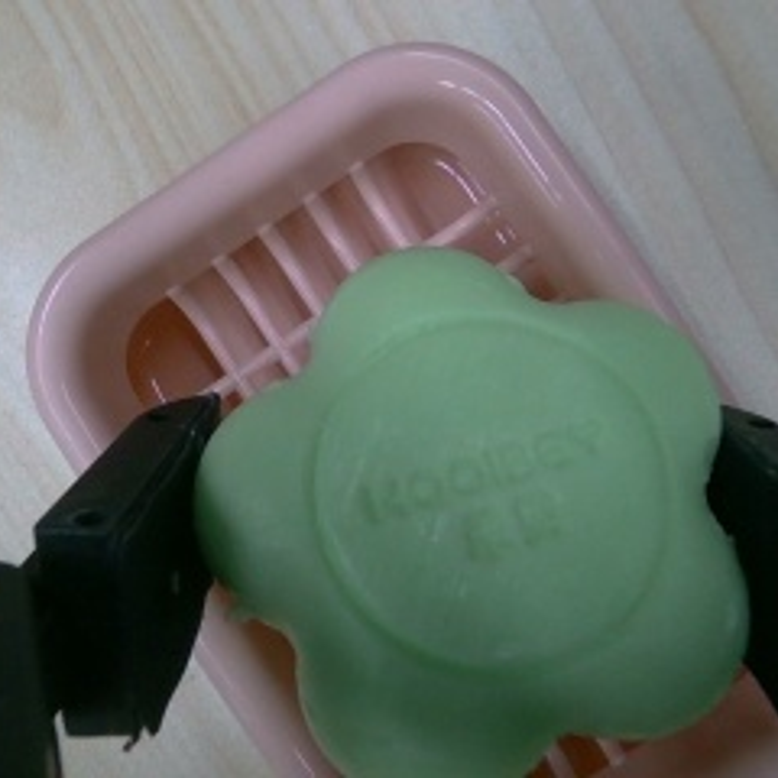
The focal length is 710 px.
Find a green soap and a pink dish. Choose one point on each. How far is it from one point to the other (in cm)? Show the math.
Green soap: at (458, 526), depth ≈ 6.9 cm
Pink dish: at (410, 157), depth ≈ 11.1 cm
Offset in the image plane ≈ 5.0 cm
Depth offset = 11.1 − 6.9 = 4.2 cm
Straight-line distance = √(offset in the image plane² + depth offset²) = √(5.0² + 4.2²) = 6.5 cm
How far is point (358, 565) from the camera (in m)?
0.070
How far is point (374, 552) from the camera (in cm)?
7.0
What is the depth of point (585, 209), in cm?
9.9
